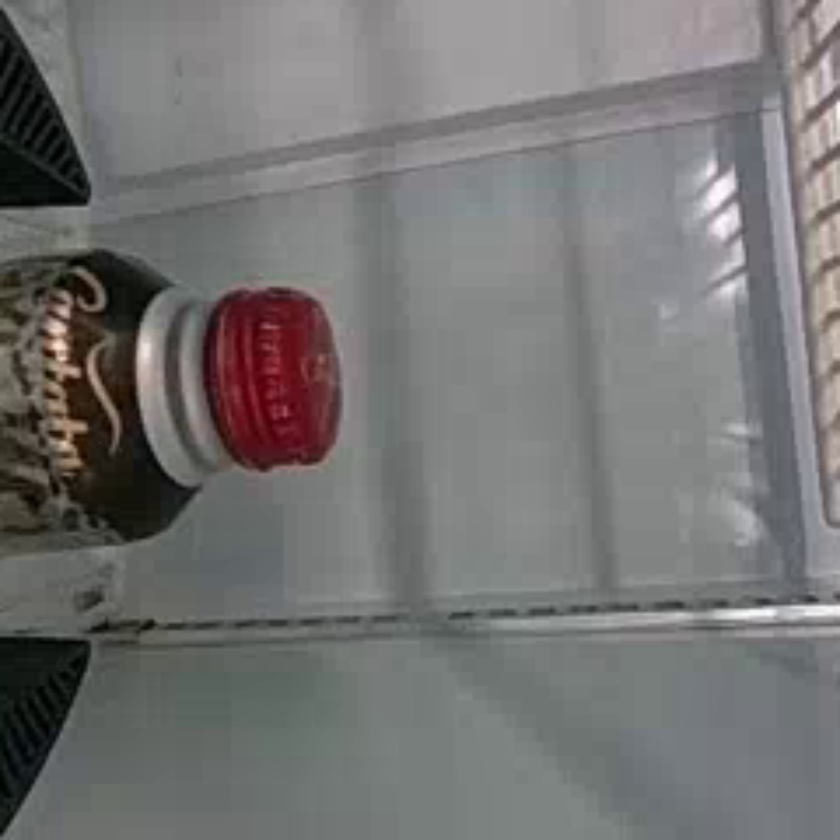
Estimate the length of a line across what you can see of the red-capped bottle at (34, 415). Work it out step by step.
Real span ≈ 5.8 cm
Endpoints: (19, 264), (48, 549)
Apparent span = sqrt((48 - 19)^2 + (549 - 264)^2) = 286 px
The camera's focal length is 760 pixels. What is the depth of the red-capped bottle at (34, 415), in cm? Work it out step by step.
Distance from the camera = focal length * real span / apparent span = 760 * 5.8 / 286 = 15.4 cm
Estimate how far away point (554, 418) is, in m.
0.297
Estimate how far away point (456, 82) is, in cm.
29.0
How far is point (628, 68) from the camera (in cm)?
27.8
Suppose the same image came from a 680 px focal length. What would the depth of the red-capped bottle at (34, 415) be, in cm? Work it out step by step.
Distance from the camera = focal length * real span / apparent span = 680 * 5.8 / 286 = 13.8 cm
